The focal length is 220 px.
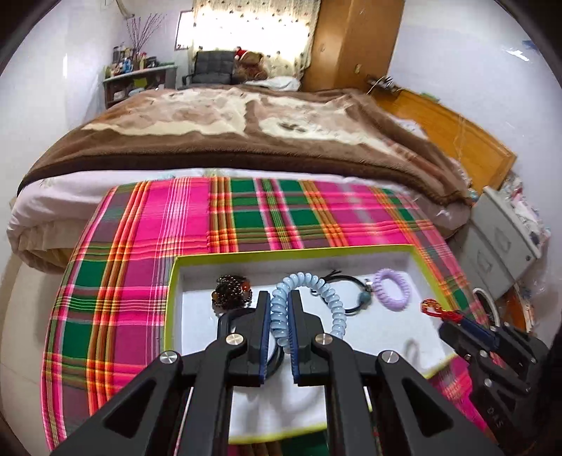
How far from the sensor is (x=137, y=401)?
42mm

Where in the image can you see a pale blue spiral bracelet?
[327,298]

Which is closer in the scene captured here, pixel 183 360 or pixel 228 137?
pixel 183 360

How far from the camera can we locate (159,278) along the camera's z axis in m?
0.19

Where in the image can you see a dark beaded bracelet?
(232, 293)

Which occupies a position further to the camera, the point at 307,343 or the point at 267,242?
the point at 267,242

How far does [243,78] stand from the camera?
176.1 centimetres

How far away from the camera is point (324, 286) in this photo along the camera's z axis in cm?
13.9

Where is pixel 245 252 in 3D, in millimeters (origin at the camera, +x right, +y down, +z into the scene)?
(-29, 10, 192)

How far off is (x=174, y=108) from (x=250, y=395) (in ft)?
3.35

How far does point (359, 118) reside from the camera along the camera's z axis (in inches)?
46.69

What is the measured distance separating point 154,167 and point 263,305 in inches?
16.77

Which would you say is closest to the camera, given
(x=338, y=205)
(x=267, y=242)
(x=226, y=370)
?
(x=226, y=370)

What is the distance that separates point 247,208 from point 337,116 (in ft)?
3.96

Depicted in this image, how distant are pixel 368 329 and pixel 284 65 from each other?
263.9 centimetres

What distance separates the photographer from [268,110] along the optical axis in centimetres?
94.1

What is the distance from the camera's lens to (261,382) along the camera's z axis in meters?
0.07

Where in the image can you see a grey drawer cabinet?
(506, 246)

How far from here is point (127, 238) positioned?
0.21 meters

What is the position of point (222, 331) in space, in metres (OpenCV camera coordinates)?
(-0.042, 0.068, 0.150)
